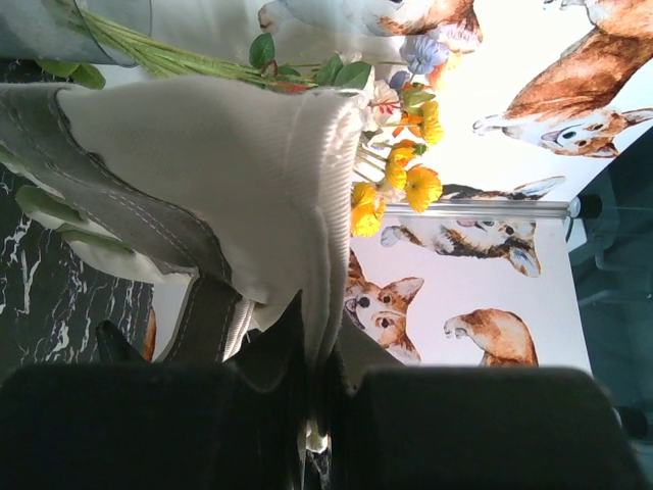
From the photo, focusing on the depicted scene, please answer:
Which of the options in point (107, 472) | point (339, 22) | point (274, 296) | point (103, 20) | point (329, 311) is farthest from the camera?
point (339, 22)

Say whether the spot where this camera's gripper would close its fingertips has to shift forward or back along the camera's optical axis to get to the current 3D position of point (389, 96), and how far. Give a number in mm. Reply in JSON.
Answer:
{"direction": "forward", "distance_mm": 326}

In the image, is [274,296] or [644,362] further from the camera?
[644,362]

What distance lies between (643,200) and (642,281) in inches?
22.47

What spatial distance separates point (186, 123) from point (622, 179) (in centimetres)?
324.2

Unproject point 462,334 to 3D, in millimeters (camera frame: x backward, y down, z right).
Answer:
(-866, 186, 313)

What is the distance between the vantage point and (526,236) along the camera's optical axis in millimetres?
944

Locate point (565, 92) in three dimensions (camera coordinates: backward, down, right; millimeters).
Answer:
(-623, -246, 390)

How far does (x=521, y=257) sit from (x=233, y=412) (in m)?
1.010

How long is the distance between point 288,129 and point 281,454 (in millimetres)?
72

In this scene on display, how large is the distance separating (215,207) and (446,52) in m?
0.526

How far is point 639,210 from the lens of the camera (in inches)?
102.22

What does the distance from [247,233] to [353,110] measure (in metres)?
0.053

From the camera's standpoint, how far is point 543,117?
2.224 ft

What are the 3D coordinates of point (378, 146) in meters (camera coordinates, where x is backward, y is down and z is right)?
(-0.541, -0.138, 0.080)

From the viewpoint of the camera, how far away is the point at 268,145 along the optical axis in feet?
0.332

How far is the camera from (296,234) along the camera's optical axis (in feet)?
0.377

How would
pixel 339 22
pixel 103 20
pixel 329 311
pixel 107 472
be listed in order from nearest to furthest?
pixel 107 472 → pixel 329 311 → pixel 103 20 → pixel 339 22

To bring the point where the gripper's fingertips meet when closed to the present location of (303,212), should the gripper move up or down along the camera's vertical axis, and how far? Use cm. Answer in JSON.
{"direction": "up", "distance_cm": 2.8}

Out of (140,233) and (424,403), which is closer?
(424,403)

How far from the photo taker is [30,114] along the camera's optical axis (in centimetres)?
13.3

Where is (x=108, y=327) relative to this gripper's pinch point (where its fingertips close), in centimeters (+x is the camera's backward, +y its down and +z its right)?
(-3.9, 1.9, -9.9)

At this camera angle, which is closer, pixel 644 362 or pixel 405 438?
pixel 405 438

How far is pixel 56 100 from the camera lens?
128mm

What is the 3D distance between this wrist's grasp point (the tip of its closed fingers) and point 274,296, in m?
0.016

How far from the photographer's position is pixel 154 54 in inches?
17.26

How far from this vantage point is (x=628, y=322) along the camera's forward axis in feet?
9.055
